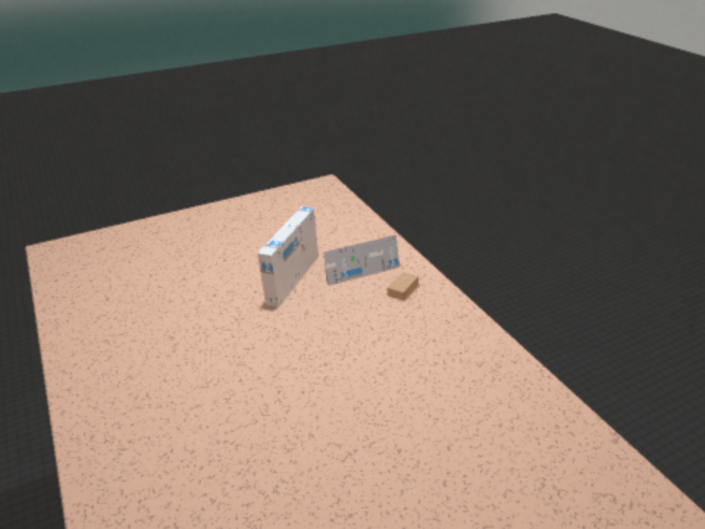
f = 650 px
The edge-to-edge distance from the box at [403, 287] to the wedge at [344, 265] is 3.7 centimeters.
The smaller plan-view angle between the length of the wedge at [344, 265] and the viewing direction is 71 degrees.
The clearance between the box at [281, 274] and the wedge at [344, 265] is 4.5 centimeters.
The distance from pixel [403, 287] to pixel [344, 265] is 11.1 centimeters.
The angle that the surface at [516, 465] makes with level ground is 0 degrees.
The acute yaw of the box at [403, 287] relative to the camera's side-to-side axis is 58 degrees.
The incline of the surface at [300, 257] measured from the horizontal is 90 degrees.
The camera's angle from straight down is 57 degrees.
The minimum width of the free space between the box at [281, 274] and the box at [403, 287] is 15.7 centimeters.
